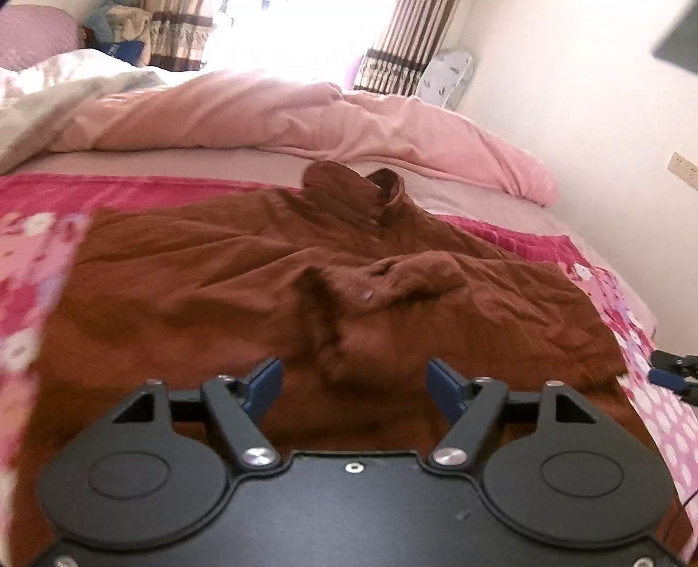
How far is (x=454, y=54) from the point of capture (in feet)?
6.58

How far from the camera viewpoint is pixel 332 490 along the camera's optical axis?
0.168 feet

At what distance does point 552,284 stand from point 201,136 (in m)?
0.65

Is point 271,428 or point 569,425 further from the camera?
point 271,428

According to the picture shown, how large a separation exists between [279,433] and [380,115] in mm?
841

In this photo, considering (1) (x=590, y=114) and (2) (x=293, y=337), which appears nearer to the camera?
(2) (x=293, y=337)

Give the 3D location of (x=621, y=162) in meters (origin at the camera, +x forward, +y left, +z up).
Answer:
(1.024, -1.190, 0.551)

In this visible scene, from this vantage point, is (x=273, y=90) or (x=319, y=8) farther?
(x=319, y=8)

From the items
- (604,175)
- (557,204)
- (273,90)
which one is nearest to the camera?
(273,90)

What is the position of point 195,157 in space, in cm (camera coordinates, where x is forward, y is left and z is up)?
(54.1, 31.3, 24.6)

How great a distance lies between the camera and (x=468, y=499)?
0.05 m

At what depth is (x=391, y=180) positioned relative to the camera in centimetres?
42.5

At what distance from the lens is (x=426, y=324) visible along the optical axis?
24.8 cm

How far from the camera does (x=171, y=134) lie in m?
0.50

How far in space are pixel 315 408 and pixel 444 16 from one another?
9.196ft

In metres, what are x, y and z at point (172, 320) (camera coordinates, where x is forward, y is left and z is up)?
(0.191, 0.123, -0.024)

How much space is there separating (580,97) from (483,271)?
163.5cm

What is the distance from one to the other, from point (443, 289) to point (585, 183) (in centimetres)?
149.6

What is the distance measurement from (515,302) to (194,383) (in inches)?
12.14

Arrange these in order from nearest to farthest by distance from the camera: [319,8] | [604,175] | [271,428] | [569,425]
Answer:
[569,425]
[271,428]
[604,175]
[319,8]

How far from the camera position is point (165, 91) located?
0.49 meters

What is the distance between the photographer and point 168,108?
0.48 metres

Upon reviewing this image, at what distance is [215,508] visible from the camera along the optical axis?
0.04 m
